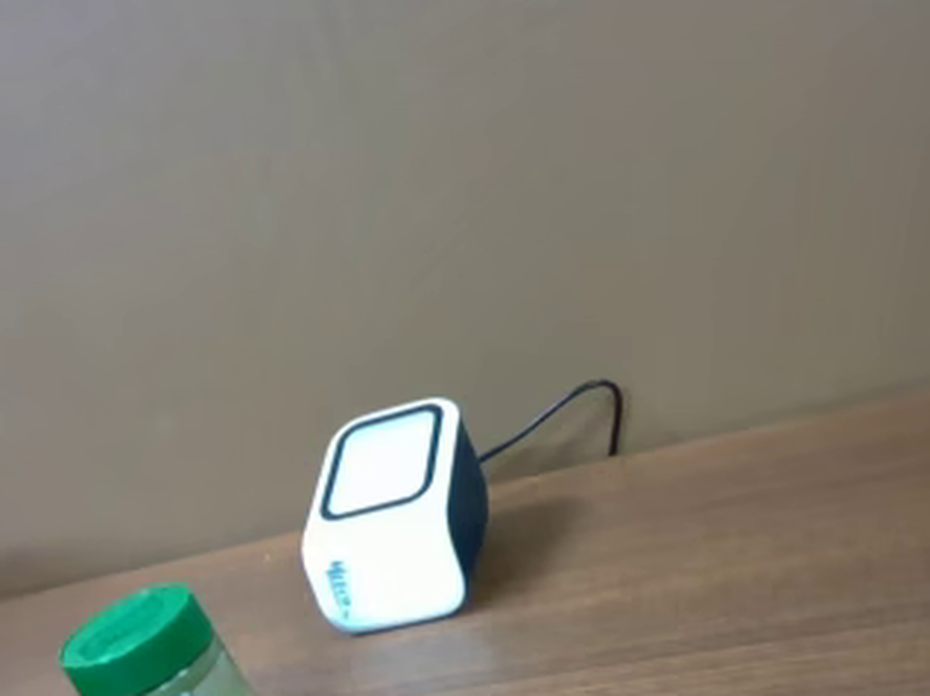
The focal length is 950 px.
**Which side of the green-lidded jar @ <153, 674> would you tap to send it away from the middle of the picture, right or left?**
right

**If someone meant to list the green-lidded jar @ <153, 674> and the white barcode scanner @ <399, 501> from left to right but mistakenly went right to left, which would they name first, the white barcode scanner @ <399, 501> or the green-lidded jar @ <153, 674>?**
the white barcode scanner

